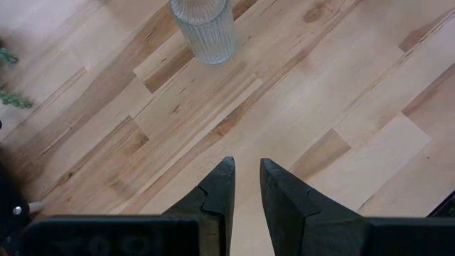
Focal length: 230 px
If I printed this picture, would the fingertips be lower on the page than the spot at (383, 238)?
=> No.
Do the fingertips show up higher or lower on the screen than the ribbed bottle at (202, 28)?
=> Lower.
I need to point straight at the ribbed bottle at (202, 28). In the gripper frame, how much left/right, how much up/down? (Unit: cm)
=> 4 cm to the left, 7 cm up.
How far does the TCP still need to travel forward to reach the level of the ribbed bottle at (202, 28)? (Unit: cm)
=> 14 cm.
